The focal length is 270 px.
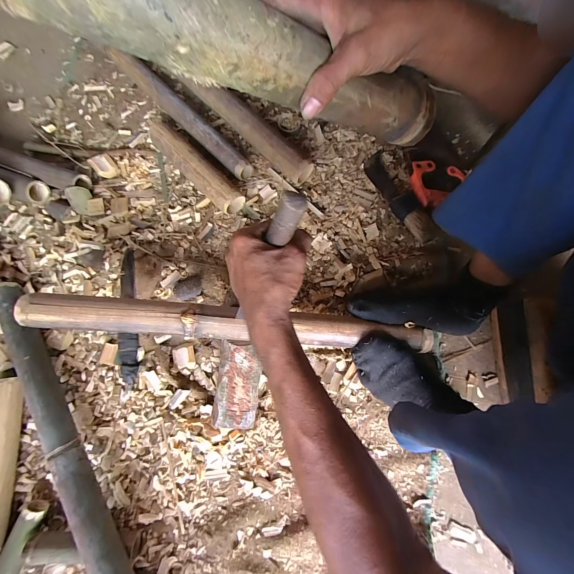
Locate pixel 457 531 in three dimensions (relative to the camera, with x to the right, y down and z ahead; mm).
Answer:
(280, 401, 440)

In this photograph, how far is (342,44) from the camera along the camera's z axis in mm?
236

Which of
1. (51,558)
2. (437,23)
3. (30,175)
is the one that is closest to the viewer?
(437,23)

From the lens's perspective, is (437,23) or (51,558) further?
(51,558)

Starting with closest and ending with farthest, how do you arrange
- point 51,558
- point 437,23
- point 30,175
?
point 437,23, point 51,558, point 30,175

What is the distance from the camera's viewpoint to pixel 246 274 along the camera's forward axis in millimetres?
273

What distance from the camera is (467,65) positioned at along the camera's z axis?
274 mm

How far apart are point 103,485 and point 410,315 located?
0.598 metres

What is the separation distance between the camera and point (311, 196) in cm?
59.3

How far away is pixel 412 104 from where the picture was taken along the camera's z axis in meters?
0.311

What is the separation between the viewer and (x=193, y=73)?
227 mm

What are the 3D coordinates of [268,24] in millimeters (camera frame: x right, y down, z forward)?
(-15, -211, 216)

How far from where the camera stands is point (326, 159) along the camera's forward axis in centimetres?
62.0

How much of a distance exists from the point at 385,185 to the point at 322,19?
0.412 m

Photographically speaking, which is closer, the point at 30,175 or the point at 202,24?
the point at 202,24

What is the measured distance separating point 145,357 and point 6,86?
0.777m

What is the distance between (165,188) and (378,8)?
1.682ft

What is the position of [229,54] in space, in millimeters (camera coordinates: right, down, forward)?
(-46, -185, 214)

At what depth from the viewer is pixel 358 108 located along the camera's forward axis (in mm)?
289

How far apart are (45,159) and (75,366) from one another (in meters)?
0.467

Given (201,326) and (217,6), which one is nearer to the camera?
(217,6)

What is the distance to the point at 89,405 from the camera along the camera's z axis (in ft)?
1.599

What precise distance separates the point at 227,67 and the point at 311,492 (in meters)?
0.349
